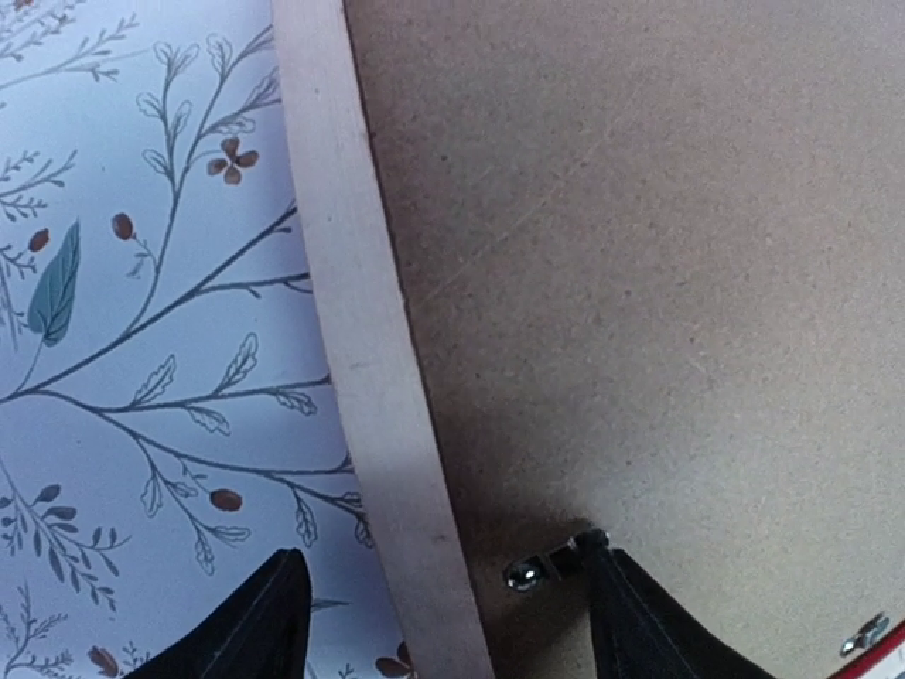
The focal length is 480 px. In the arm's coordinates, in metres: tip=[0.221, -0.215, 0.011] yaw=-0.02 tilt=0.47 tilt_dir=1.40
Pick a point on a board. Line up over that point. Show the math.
Board: pixel (637, 255)
Going straight down, the gripper lands at: (450, 576)
Error right in the picture ~ 0.045 m
Error up in the picture ~ 0.069 m
Picture right, in the arm's axes = (cos(yaw), sin(yaw)) = (cos(-0.02), sin(-0.02)) = (1.000, -0.020)
Picture up, in the arm's axes = (-sin(yaw), cos(yaw)) = (0.020, 1.000)
Move = error right * picture right + error up * picture up = 0.045 * (1.000, -0.020) + 0.069 * (0.020, 1.000) = (0.046, 0.068) m
Goal = tip + move = (0.221, -0.215) + (0.046, 0.068) = (0.267, -0.147) m
Length of the move = sqrt(0.046**2 + 0.068**2) = 0.082 m
Lined up already (within 0.02 m)? 0.082 >= 0.02, so no
